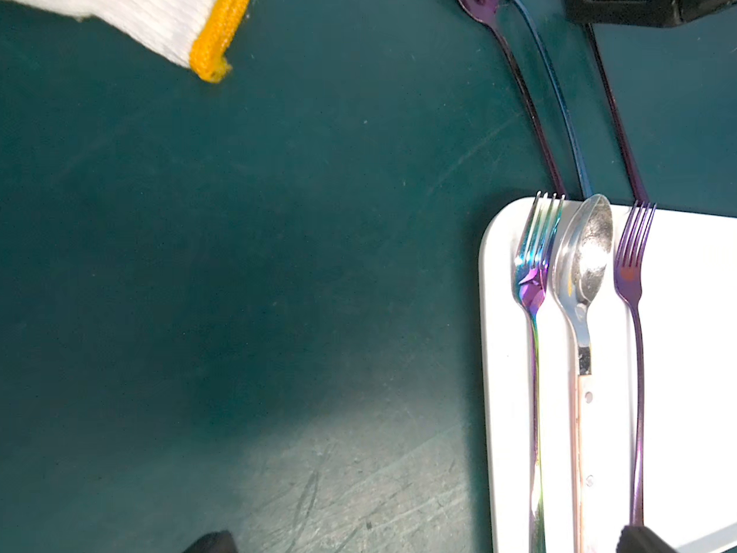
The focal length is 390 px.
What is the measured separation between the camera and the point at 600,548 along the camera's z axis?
0.702 feet

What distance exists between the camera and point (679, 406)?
9.46 inches

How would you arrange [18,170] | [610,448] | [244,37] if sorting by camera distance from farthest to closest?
[610,448] > [244,37] > [18,170]

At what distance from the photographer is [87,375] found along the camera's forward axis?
0.168 metres

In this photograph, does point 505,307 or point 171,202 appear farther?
point 505,307

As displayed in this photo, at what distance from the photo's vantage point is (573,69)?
0.244 metres

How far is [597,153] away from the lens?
244 millimetres

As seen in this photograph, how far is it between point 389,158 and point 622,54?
0.636 feet

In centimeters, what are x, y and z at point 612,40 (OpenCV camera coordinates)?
(16.8, -15.2, 25.5)

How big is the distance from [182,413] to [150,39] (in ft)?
0.465

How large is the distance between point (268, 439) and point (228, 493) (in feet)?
0.081

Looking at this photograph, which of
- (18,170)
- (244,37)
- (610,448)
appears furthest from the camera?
(610,448)

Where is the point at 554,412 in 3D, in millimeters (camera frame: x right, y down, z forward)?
(109, 75, 214)

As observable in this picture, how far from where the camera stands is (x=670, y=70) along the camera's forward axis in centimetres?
26.9

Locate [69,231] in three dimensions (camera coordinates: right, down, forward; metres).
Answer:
(-0.112, -0.015, 0.172)

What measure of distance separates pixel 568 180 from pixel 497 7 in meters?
0.103

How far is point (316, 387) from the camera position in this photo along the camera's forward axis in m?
0.187

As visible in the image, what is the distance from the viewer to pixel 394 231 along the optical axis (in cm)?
20.4

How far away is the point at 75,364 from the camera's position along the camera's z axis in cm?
16.8

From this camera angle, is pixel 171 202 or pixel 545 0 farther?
pixel 545 0

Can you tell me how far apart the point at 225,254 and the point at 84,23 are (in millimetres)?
98

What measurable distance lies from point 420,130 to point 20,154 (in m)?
0.164

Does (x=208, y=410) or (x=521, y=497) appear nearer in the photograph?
(x=208, y=410)
